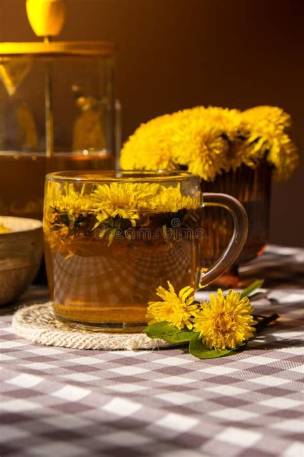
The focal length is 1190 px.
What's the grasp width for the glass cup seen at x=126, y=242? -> 9.1 cm.
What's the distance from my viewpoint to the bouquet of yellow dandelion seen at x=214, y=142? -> 78.5 cm.
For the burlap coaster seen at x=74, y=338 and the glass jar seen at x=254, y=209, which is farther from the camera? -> The glass jar.
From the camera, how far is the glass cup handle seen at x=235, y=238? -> 72.0 cm.
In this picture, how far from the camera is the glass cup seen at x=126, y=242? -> 66.8 cm.
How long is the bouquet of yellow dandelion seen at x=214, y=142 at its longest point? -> 11.3 cm.
